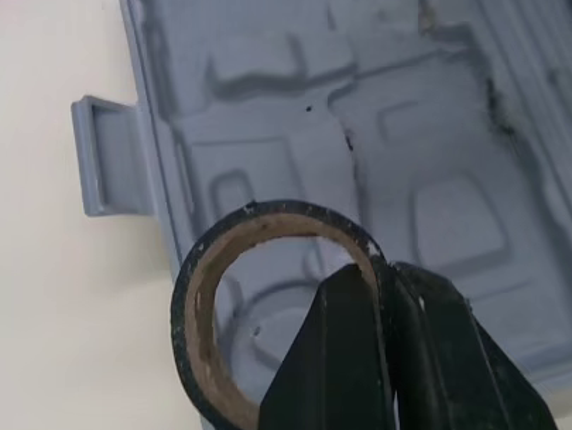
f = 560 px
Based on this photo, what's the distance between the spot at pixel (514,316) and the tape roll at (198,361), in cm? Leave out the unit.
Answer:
10.4
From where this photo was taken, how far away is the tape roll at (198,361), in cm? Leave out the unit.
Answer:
9.0
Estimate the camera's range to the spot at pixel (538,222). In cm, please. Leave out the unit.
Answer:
16.2
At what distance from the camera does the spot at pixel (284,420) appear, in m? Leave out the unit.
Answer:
0.065
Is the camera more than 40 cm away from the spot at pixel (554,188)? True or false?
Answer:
false
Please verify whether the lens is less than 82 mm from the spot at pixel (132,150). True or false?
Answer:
false
